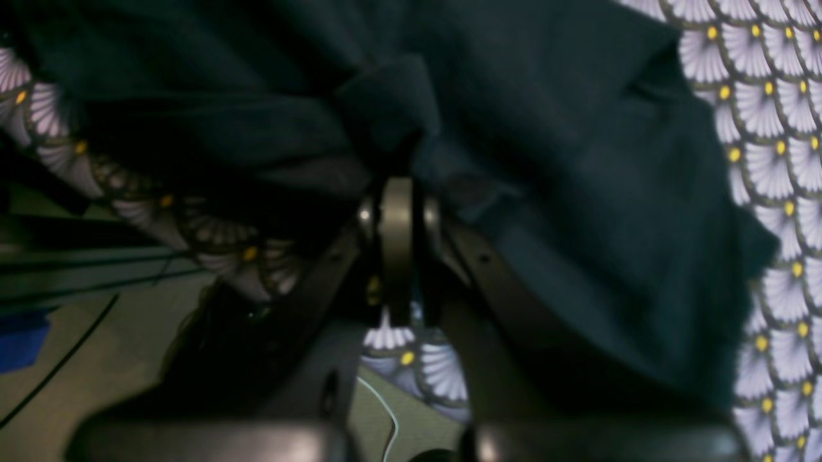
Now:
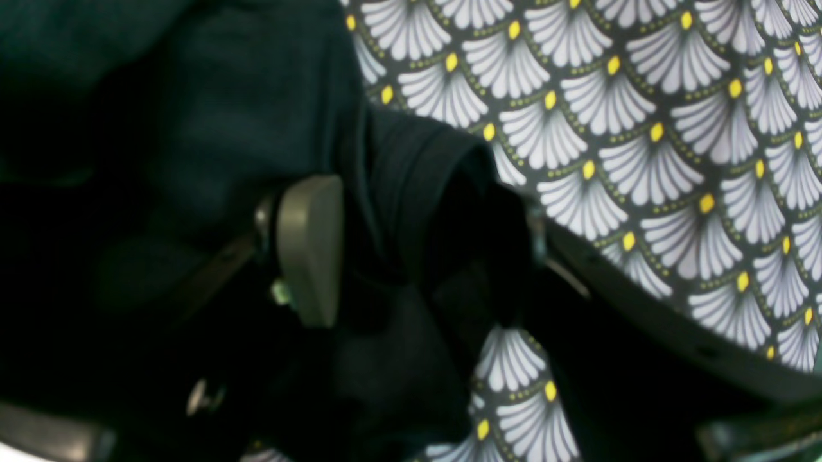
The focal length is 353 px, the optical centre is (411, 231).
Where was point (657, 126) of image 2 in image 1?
out of view
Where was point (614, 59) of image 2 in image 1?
out of view
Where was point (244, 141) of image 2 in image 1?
[603, 168]
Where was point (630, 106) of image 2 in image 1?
out of view
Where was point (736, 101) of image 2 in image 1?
out of view
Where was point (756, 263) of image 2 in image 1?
out of view
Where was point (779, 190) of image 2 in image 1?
out of view
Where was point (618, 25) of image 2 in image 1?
out of view
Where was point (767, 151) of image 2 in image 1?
out of view
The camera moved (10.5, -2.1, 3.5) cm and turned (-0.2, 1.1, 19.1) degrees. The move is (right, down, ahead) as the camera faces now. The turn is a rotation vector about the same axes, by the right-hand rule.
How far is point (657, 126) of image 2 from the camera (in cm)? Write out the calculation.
Match in image 1: out of view, so can't triangulate
Depth ≈ 12.7 cm
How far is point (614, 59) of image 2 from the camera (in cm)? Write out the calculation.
Match in image 1: out of view, so can't triangulate
Depth ≈ 12.7 cm
